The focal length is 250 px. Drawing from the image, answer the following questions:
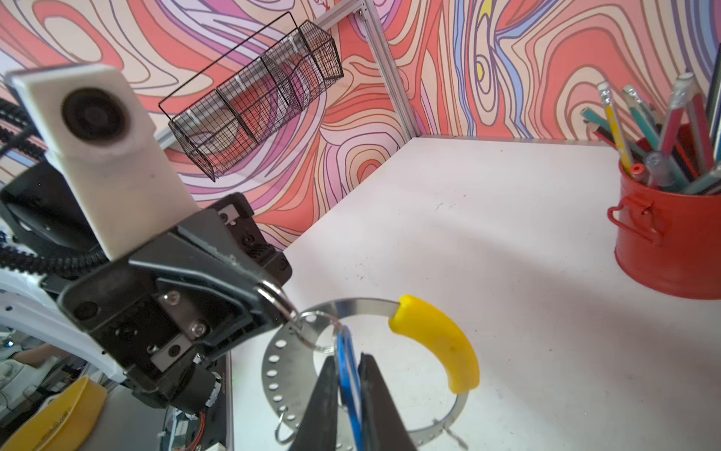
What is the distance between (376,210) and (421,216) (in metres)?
0.129

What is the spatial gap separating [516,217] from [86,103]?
46.9cm

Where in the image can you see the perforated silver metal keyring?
(287, 370)

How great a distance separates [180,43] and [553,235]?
2.512ft

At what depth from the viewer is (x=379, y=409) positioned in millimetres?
66

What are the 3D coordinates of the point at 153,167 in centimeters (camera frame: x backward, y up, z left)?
(-13.3, 2.9, 10.2)

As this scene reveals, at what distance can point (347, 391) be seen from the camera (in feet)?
0.255

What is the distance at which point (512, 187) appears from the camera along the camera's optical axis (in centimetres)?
43.8

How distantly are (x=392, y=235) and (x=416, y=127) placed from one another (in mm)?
450

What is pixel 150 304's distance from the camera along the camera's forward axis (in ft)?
0.436

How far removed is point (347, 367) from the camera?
0.083m

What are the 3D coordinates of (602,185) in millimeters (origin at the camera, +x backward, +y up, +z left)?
(-354, 52, -362)

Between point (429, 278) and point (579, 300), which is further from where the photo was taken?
point (429, 278)

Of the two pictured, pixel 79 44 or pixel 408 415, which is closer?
pixel 408 415

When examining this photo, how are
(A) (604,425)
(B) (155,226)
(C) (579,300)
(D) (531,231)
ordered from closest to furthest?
(B) (155,226)
(A) (604,425)
(C) (579,300)
(D) (531,231)

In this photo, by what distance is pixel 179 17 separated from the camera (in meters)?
0.527

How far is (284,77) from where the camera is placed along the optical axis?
61.3cm

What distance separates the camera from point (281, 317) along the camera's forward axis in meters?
0.093
